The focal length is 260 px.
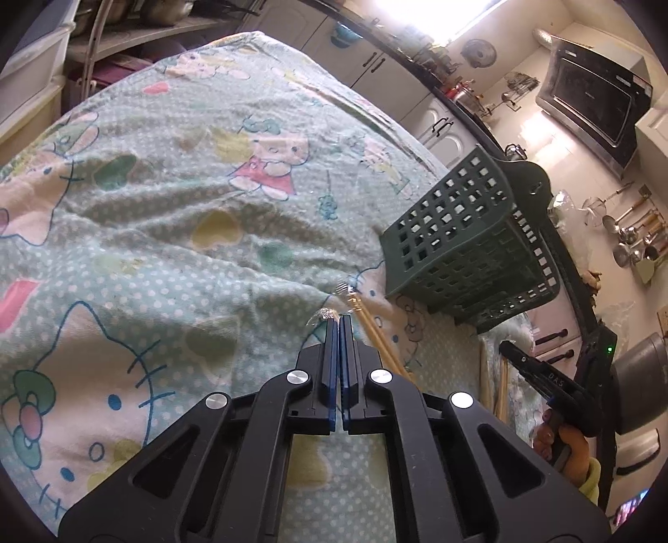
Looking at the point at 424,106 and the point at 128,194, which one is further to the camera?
the point at 424,106

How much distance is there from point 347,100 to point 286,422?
476 millimetres

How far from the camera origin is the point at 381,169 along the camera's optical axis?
0.308m

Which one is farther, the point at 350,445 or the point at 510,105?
the point at 510,105

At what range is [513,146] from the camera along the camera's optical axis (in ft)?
3.016

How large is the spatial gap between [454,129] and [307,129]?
1.148 meters

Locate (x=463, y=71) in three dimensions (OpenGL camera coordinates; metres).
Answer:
(1.070, 1.608, -1.462)

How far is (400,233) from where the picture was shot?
0.704 feet

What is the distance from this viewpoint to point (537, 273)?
18.0 centimetres

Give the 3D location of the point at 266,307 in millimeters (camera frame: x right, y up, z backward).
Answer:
(-33, -20, -124)

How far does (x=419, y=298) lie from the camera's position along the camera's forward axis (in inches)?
8.31

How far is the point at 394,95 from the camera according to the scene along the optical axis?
1359 millimetres

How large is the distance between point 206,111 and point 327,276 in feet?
0.563

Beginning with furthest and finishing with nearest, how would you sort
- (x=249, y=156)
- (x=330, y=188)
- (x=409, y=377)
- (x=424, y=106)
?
(x=424, y=106) → (x=330, y=188) → (x=249, y=156) → (x=409, y=377)

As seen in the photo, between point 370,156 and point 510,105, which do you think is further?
point 510,105

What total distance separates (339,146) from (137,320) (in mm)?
262

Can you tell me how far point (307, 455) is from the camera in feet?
0.323

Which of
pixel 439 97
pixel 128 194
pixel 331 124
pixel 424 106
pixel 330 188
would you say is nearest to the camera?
pixel 128 194

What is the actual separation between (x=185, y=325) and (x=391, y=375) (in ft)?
0.269

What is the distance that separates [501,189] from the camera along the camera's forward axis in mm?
133

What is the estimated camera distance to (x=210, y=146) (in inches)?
6.10

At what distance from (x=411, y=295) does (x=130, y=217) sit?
0.683ft

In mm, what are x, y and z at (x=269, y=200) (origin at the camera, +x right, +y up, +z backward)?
(-42, 44, -164)
